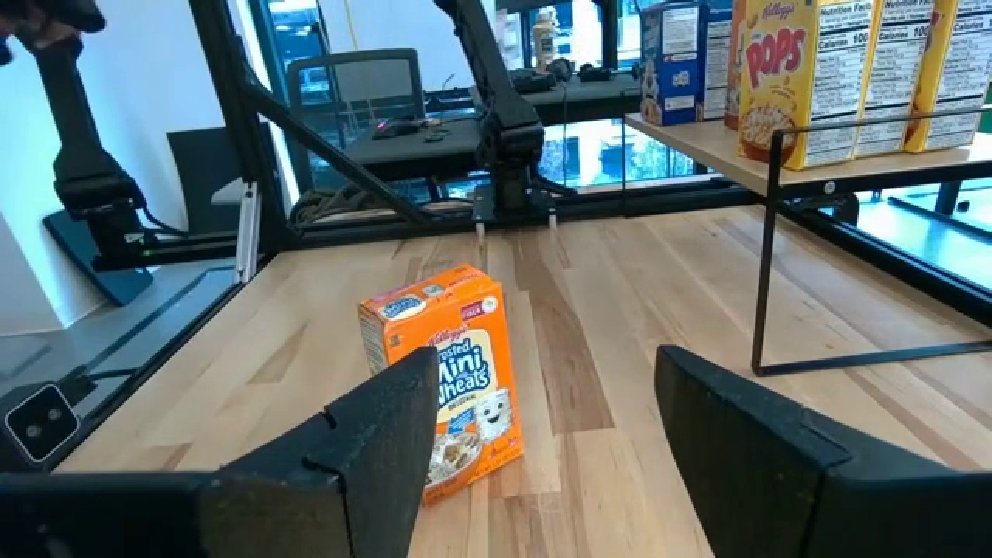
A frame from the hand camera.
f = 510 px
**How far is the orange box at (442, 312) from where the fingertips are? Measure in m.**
0.166 m

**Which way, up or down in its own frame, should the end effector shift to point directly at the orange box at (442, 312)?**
down

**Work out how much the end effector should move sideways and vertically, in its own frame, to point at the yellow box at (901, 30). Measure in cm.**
right by 24.0 cm, up by 9.3 cm

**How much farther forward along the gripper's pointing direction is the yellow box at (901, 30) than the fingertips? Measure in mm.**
259 mm

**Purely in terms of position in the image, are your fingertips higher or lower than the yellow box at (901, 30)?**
lower

